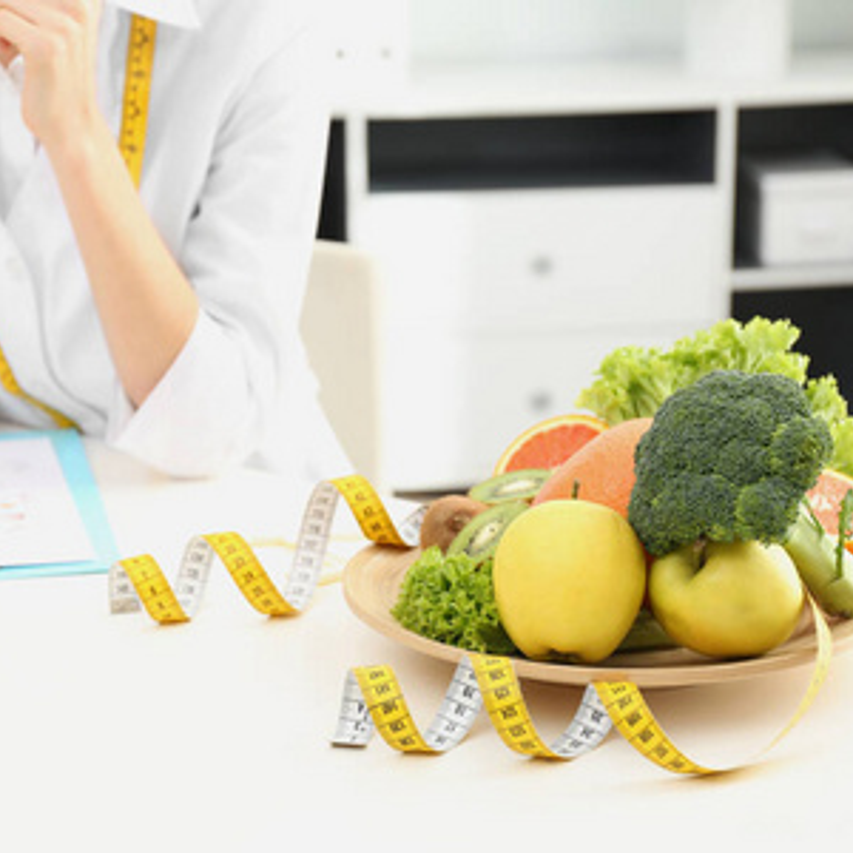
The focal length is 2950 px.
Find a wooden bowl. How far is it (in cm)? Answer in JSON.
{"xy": [635, 666], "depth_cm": 140.5}
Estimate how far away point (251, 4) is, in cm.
186.1
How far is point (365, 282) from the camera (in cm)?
211.3
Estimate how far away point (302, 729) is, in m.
1.40
